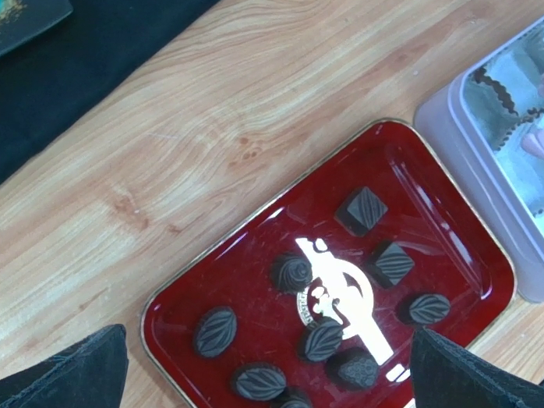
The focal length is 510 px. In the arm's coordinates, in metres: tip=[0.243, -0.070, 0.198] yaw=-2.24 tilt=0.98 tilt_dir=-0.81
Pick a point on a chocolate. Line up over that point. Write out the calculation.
Chocolate: at (216, 327)
Going straight down, the gripper lands at: (212, 332)
Offset right in the picture ≈ 0.003 m
Offset up in the picture ≈ 0.003 m
Picture right, in the arm's axes = (cos(yaw), sin(yaw)) = (cos(-2.24), sin(-2.24)) = (-0.620, -0.784)
Picture up, in the arm's axes = (-sin(yaw), cos(yaw)) = (0.784, -0.620)
Move = offset right · picture right + offset up · picture up = 0.003 · (-0.620, -0.784) + 0.003 · (0.784, -0.620) = (0.000, -0.004) m
Goal = tip + move = (0.243, -0.070) + (0.000, -0.004) = (0.243, -0.074) m
Distance to move = √(0.000² + (-0.004)²) = 0.004 m
Lined up before the move (within 0.02 m)? 0.004 < 0.02, so yes
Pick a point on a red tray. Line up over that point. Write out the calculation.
Red tray: at (385, 161)
Going straight down, the gripper lands at: (212, 332)
Offset right in the picture ≈ 0.124 m
Offset up in the picture ≈ 0.124 m
Picture right, in the arm's axes = (cos(yaw), sin(yaw)) = (cos(-2.24), sin(-2.24)) = (-0.620, -0.784)
Picture up, in the arm's axes = (-sin(yaw), cos(yaw)) = (0.784, -0.620)
Move = offset right · picture right + offset up · picture up = 0.124 · (-0.620, -0.784) + 0.124 · (0.784, -0.620) = (0.020, -0.174) m
Goal = tip + move = (0.243, -0.070) + (0.020, -0.174) = (0.263, -0.244) m
Distance to move = √(0.020² + (-0.174)²) = 0.175 m
Lined up before the move (within 0.02 m)? 0.175 ≥ 0.02, so no
